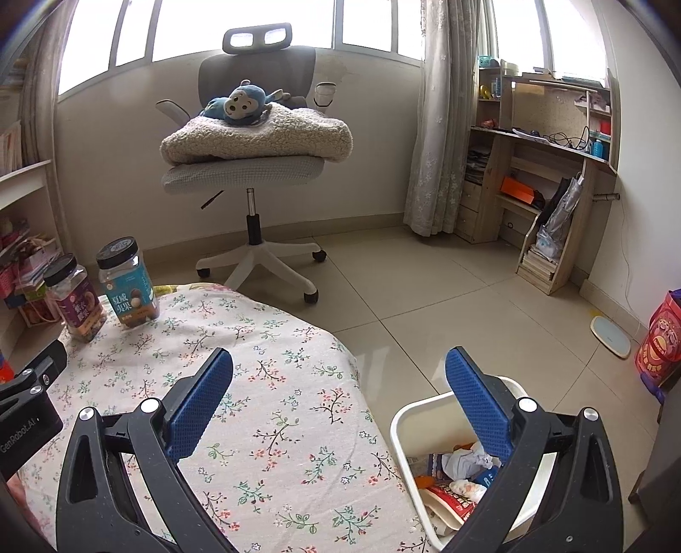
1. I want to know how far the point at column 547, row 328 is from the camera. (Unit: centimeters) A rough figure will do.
80
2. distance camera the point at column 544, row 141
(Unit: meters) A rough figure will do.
0.80
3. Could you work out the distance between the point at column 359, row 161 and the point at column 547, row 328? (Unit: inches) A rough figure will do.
49
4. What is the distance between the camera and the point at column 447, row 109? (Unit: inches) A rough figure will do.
41
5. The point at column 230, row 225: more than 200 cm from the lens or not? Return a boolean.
False
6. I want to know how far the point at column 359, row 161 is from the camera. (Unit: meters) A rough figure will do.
1.36
